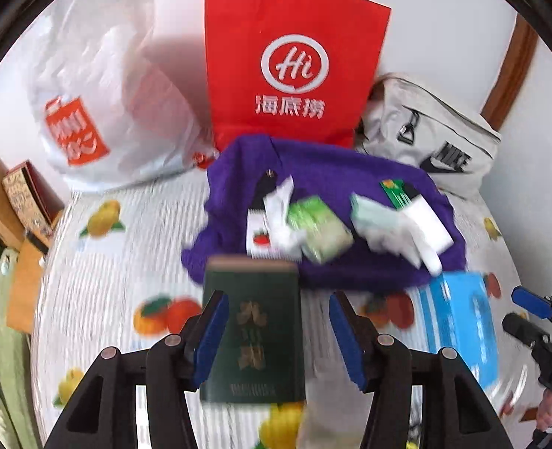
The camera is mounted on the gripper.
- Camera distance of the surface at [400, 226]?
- 24.5 cm.
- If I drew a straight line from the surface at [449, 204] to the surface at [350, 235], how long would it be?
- 20.4 cm.
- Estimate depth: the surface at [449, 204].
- 28.9 cm.
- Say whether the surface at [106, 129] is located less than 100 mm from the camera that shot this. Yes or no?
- No.
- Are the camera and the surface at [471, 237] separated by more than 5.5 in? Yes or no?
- Yes.
